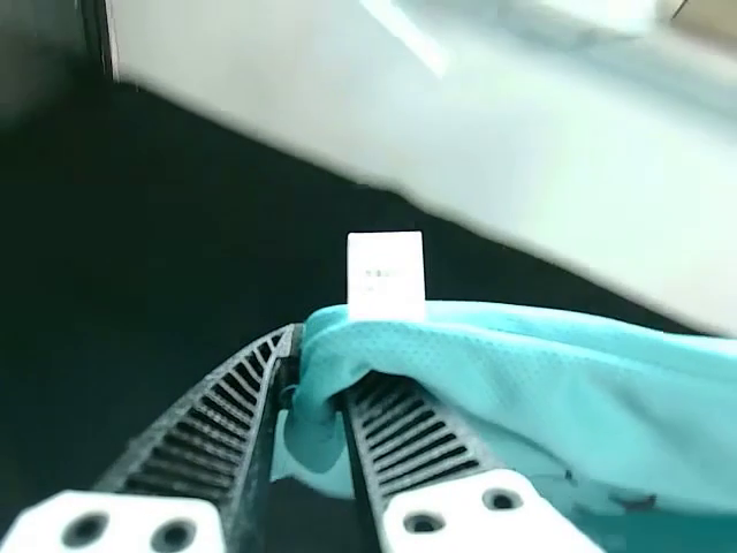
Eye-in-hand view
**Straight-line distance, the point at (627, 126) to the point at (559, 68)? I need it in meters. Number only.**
0.093

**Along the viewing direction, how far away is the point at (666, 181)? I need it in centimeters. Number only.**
55.1

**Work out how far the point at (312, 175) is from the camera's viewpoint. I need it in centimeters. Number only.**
57.0

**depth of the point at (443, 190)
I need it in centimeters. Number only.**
62.6

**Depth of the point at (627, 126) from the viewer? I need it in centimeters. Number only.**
53.1

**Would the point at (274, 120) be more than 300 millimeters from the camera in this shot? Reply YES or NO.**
YES

